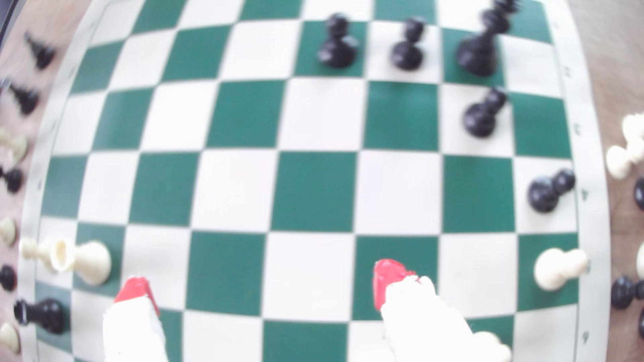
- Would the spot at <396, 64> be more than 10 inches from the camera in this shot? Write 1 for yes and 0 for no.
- 0
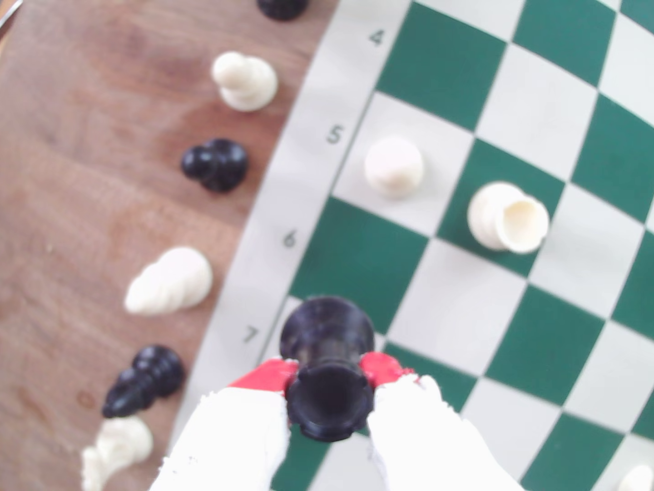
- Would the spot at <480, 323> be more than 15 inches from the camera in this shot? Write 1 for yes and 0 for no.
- 0
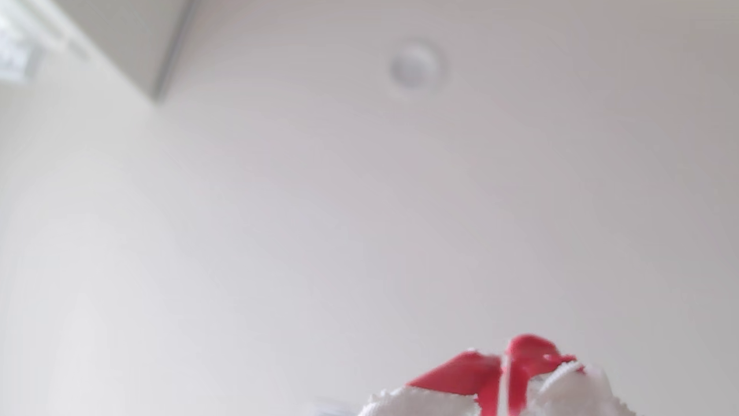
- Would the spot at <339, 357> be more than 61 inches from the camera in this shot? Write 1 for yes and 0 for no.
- 0
